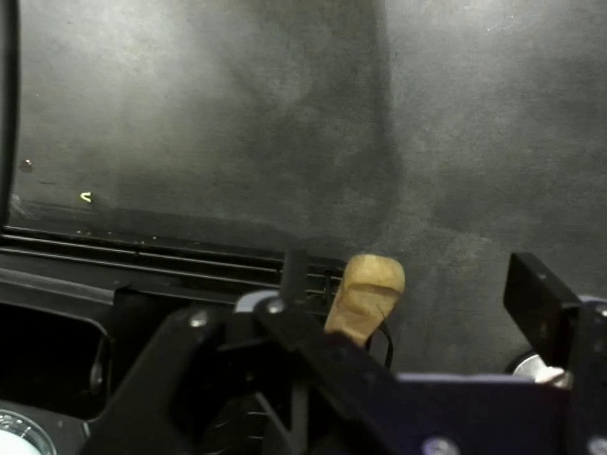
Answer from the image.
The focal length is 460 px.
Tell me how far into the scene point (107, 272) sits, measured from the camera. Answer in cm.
29.7 cm.

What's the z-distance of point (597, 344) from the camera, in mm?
97 mm.

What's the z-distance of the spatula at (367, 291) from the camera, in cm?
20.1 cm.

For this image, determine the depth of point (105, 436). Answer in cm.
8.0 cm.

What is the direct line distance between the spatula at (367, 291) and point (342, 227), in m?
0.188 m.

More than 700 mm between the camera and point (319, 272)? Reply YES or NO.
NO.

